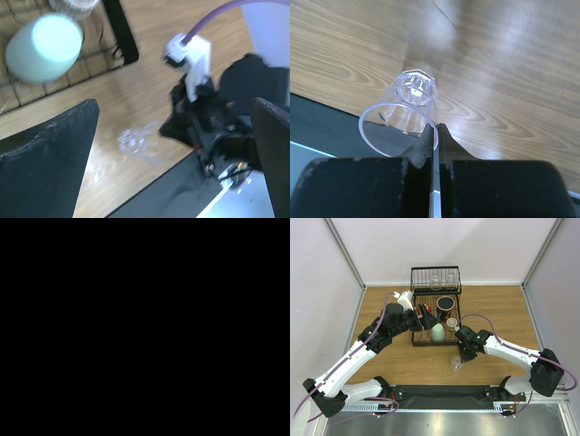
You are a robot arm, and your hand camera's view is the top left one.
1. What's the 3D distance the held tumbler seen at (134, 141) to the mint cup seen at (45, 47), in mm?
253 millimetres.
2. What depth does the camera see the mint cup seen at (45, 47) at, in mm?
274 millimetres.
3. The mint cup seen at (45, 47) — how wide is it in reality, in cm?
6.6 centimetres.
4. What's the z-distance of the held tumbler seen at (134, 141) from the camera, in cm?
46.8 centimetres.
